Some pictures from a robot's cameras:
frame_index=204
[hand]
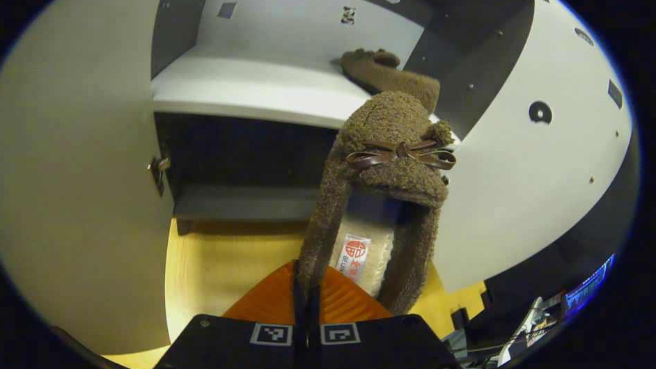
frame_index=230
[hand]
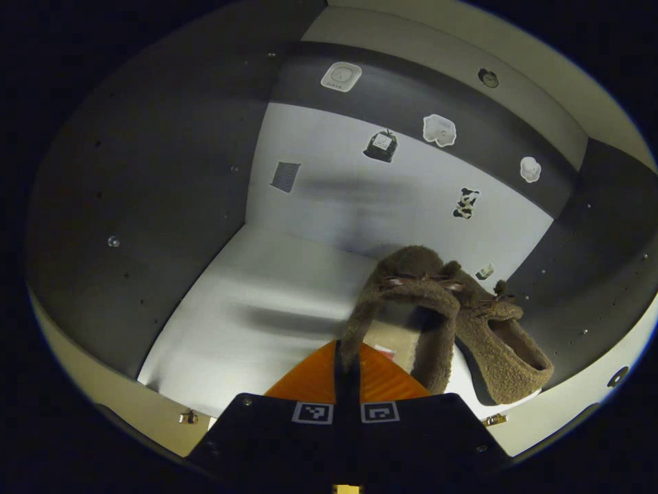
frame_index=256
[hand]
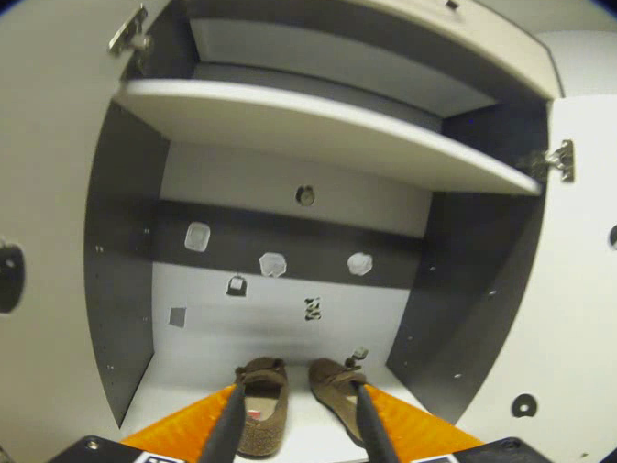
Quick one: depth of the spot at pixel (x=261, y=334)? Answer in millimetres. 495 mm
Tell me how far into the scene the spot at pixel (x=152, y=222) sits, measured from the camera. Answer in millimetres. 401 mm
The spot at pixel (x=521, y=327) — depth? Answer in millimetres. 286 mm
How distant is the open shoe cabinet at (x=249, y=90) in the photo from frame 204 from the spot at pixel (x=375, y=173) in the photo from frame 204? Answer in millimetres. 212 mm
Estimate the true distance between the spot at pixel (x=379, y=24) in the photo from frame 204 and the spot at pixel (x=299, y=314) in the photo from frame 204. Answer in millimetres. 546 mm
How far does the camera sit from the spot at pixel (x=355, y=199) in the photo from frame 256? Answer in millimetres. 483 mm
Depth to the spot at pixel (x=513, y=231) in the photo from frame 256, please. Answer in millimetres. 336 mm
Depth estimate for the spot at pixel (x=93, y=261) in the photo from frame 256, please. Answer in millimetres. 223 mm
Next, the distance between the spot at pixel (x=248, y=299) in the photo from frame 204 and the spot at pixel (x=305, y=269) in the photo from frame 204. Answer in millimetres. 39 mm
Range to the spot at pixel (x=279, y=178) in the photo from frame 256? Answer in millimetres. 448 mm
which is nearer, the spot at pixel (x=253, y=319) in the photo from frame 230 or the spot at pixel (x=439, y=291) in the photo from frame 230 The spot at pixel (x=439, y=291) in the photo from frame 230
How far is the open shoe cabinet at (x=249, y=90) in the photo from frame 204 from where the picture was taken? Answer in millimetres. 240 mm
